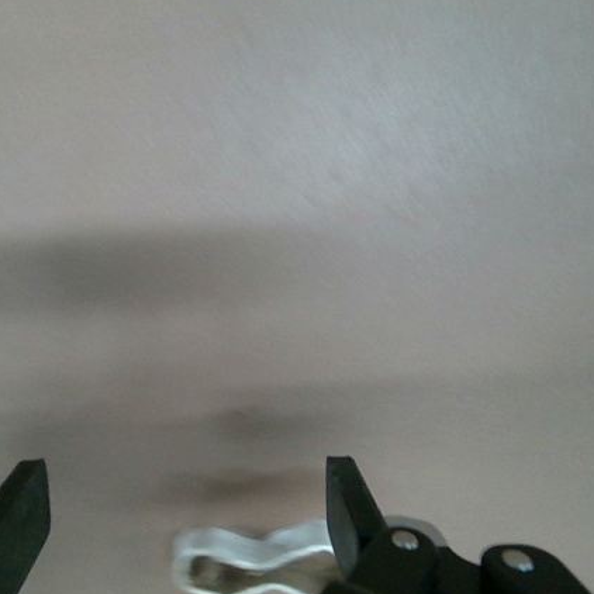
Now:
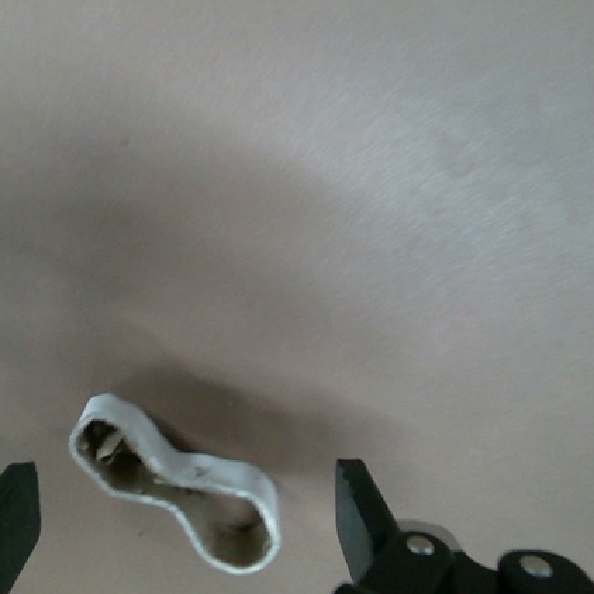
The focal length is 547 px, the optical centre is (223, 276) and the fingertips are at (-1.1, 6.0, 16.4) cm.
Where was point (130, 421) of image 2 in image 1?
[214, 544]
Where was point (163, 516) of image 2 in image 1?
out of view
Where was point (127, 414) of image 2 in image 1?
[209, 539]
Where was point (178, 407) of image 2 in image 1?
[244, 504]
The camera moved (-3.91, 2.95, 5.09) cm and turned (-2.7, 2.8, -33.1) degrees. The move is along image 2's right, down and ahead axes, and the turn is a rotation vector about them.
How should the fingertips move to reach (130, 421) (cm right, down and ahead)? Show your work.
In image 1: (214, 544)
Lens distortion: small
With the camera's turn undone = (214, 544) rotated by (2.7, -2.8, 33.1) degrees = (53, 461)
Shift in x = 53 - 130 = -77 px
Pixels from centre = 53 - 223 = -170 px
Depth = (focal length × move right - pixels from centre × move ahead) / shift = (547 × (-3.91) - (-170) × 5.09) / (-77) = (-2138.77 - (-865.3)) / (-77) = -1273.47 / (-77) = 16.5 cm
Right of the camera = (x - centre x) × depth / focal length = (130 - 223) × 16.5 / 547 = -2.8 cm
Down from the camera = (y - centre y) × depth / focal length = (421 - 276) × 16.5 / 547 = 4.4 cm
From the fingertips = (right, down, depth) - fingertips = (-2.8, 4.4, 16.5) - (-1.1, 6.0, 16.4) = (-1.7, -1.6, 0.1) cm
Between the fingers? maybe
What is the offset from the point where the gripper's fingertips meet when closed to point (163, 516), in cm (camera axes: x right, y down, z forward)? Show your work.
In image 1: out of view, so can't triangulate
Depth by eye ≈ 17.8 cm
Right of the camera = (x - centre x) × depth / focal length = (163 - 223) × 17.8 / 547 = -2.0 cm
Down from the camera = (y - centre y) × depth / focal length = (516 - 276) × 17.8 / 547 = 7.8 cm
From the fingertips = (right, down, depth) - fingertips = (-2.0, 7.8, 17.8) - (-1.1, 6.0, 16.4) = (-0.9, 1.8, 1.4) cm
Between the fingers? no
